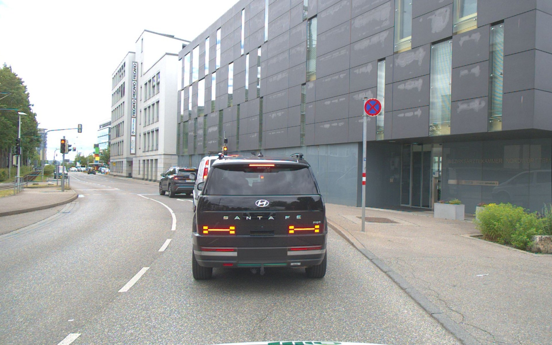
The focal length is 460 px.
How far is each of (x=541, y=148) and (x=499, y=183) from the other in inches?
78.3

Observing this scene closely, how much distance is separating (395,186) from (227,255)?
16936mm

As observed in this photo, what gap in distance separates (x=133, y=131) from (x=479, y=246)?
222ft

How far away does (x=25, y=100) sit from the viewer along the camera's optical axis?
54.2 metres

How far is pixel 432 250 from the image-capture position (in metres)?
8.81

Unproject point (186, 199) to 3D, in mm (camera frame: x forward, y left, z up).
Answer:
(24934, 5072, -1500)

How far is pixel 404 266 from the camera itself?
7.35 m

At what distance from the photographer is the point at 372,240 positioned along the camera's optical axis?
32.1ft

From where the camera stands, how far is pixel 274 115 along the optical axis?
28078mm

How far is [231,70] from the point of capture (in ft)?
117

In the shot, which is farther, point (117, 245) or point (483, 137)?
point (483, 137)

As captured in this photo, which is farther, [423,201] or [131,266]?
[423,201]

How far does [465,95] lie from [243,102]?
1957 centimetres

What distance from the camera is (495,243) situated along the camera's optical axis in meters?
9.98

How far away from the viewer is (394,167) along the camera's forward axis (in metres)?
21.7

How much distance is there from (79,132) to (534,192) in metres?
51.7

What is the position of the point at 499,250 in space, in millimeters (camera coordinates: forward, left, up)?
(9159, -4326, -1522)

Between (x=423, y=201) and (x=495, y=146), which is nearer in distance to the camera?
(x=495, y=146)

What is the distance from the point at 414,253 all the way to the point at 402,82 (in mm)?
10857

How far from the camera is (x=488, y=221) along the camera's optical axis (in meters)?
10.8

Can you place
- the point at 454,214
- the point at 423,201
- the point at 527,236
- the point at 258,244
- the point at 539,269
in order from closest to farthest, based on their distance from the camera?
the point at 258,244
the point at 539,269
the point at 527,236
the point at 454,214
the point at 423,201

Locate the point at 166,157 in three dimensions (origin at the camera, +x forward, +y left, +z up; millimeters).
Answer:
(54825, 13536, 1399)

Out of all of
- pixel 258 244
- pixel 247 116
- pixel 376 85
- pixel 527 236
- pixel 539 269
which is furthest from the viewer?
pixel 247 116
